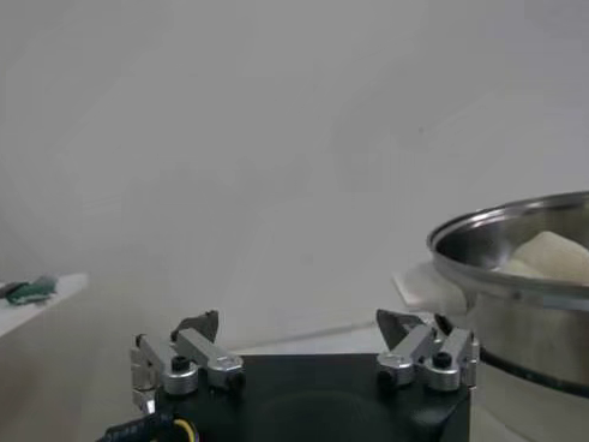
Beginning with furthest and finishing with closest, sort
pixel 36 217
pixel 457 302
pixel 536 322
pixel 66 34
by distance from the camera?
1. pixel 36 217
2. pixel 66 34
3. pixel 457 302
4. pixel 536 322

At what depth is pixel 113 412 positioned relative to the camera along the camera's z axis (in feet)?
2.462

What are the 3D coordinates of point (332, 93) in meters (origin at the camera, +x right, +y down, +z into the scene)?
(0.062, -0.208, 0.647)

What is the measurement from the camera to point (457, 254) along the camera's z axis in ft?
1.376

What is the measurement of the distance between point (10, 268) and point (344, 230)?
616 mm

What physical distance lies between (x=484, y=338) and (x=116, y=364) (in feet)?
2.213

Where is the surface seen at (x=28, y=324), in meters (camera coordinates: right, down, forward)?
(-0.507, 0.197, 0.720)

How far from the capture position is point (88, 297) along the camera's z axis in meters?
0.710

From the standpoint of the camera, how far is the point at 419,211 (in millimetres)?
681

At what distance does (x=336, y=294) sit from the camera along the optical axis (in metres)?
0.708

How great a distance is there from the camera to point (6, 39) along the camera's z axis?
0.635m

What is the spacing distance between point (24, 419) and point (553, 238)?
0.950m

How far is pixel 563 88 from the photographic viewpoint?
0.647m

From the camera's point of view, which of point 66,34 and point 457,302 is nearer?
point 457,302

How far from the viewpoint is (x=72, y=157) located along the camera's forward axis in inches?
26.20

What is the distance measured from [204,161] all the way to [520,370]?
539 millimetres

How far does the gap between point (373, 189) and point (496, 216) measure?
245 mm

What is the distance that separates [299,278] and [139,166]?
0.339m

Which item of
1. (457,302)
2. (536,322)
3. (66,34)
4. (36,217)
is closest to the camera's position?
(536,322)

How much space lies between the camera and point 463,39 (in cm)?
63.3

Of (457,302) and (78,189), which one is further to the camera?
(78,189)

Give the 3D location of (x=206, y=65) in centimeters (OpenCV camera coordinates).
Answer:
(-14.4, -25.4, 64.1)
